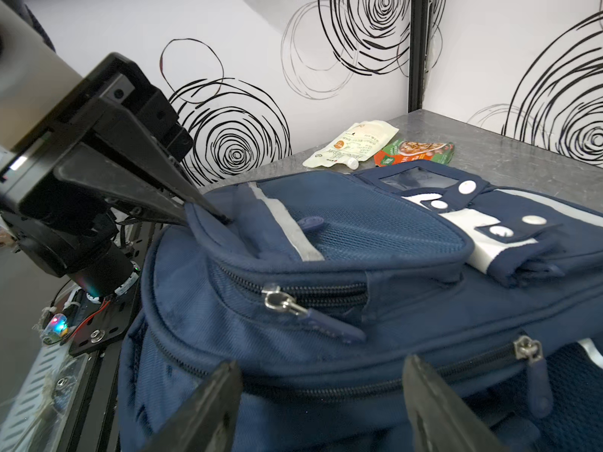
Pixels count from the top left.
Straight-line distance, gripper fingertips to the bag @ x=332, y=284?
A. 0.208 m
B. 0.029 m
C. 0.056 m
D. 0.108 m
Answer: B. 0.029 m
